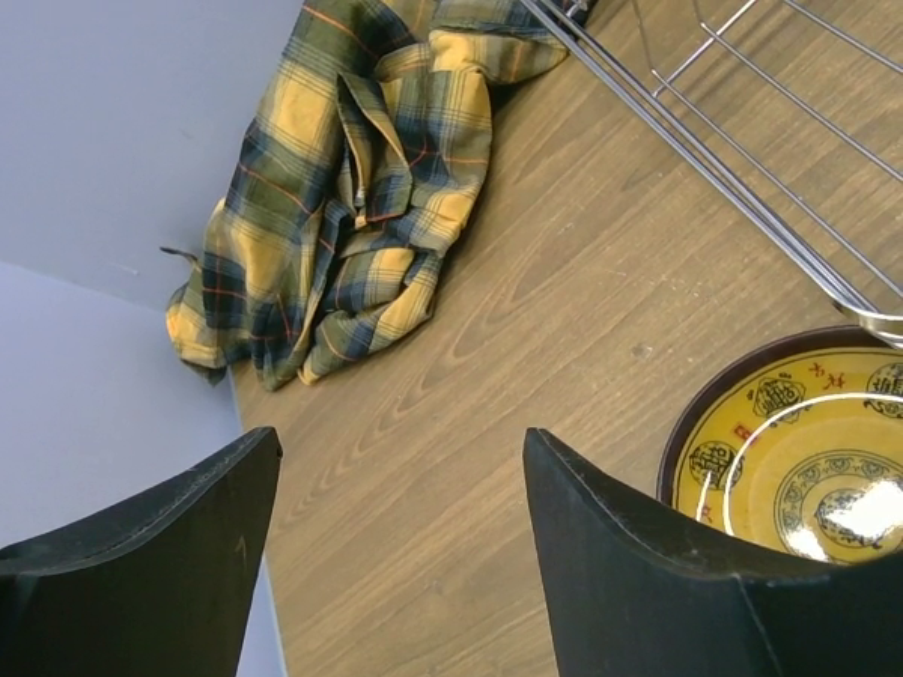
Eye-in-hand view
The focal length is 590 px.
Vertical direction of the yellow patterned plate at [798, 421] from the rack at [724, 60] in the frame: down
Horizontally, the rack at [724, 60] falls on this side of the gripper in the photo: right
